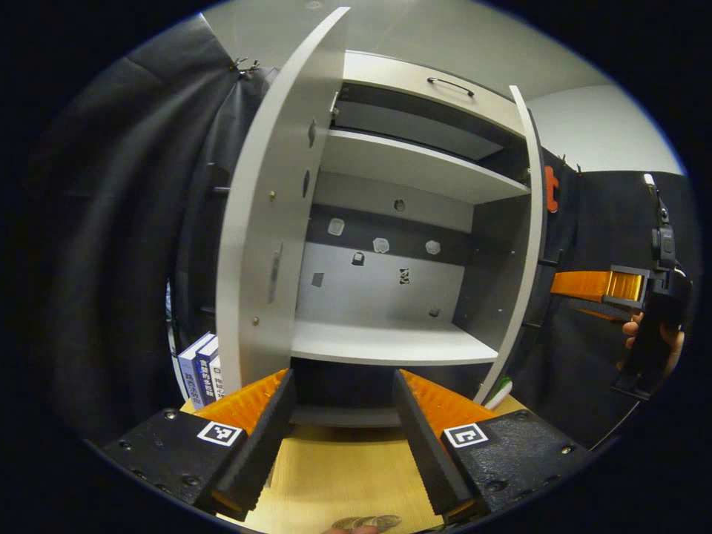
When the spot at pixel (182, 215) and the cabinet at (393, 345) are compared by camera distance, the farther is the spot at pixel (182, 215).
From the viewpoint of this photo, the spot at pixel (499, 119) is 0.354 m away.
The Euclidean distance from the cabinet at (393, 345) to the spot at pixel (358, 385) measures 0.184 m.
The vector from the spot at pixel (463, 354) to the spot at pixel (250, 101) has a length of 1.071 m.
